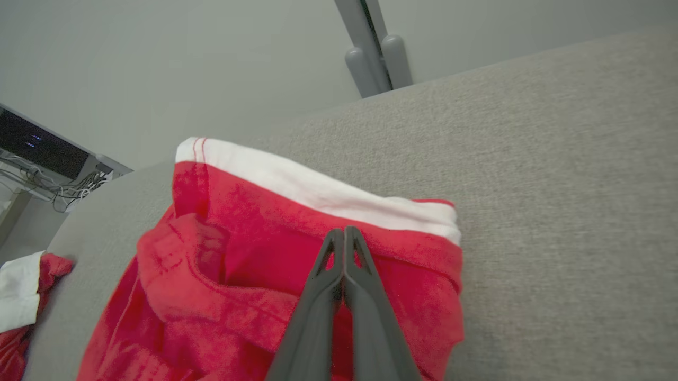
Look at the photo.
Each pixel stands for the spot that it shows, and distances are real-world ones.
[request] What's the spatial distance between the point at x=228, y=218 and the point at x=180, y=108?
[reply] roughly 657 mm
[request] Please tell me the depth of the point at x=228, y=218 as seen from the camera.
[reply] roughly 143 mm
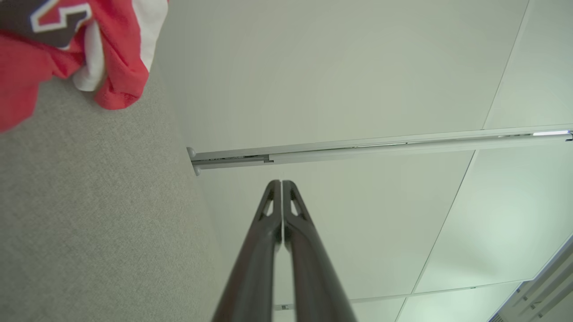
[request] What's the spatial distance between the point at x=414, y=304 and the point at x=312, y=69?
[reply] roughly 1234 mm
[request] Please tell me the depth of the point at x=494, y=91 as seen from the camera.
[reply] roughly 587 mm
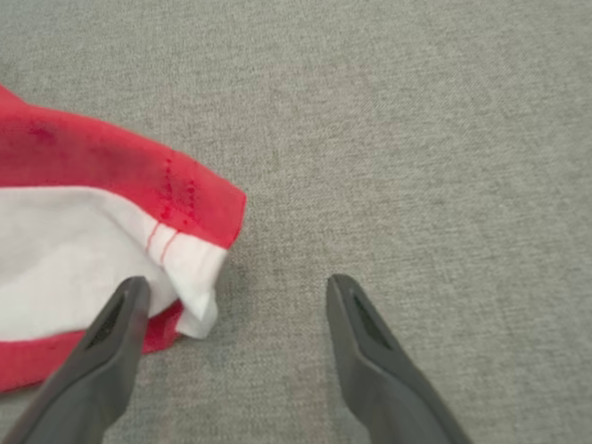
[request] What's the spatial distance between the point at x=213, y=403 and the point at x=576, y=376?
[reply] roughly 76 mm
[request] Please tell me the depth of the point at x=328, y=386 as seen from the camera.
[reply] roughly 97 mm
